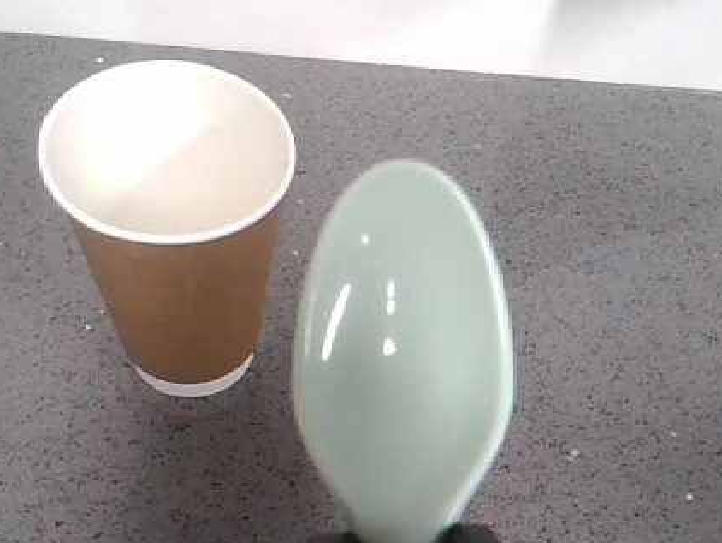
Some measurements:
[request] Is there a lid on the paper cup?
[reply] No, it is open.
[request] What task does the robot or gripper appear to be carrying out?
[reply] It appears to be moving a held spoon near a paper cup, possibly to place it inside.
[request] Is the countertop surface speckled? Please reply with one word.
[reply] Yes
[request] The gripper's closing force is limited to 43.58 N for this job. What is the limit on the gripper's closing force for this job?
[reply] The gripper's closing force is limited to 43.58 N.
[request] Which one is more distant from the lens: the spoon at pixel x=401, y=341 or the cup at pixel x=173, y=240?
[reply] Given the spoon at pixel x=401, y=341 and the cup at pixel x=173, y=240, the farther one from the lens is the cup.
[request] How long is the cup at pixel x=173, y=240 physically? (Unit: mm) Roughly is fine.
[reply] Physically, the cup at pixel x=173, y=240 is about 125 millimeters in length.
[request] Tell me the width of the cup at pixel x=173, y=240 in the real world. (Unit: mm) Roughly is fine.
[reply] The physical width of the cup at pixel x=173, y=240 comes out to 84 millimeters.
